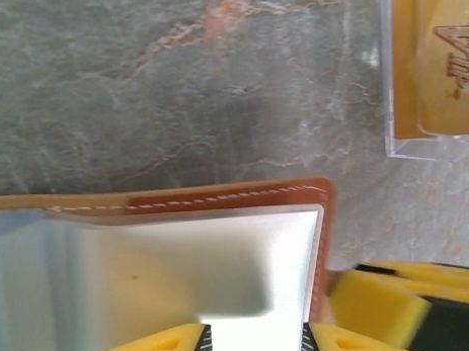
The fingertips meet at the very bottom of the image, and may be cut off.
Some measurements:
in-hand camera vertical offset from the tool axis to the gold card seen at <464, 53> (inches) = up: 2
fingertip-to-gold card seen at <464, 53> lateral offset (inches) = right: 3
approach-axis distance from the fingertips to the gold card seen at <464, 53> (inches) = 4
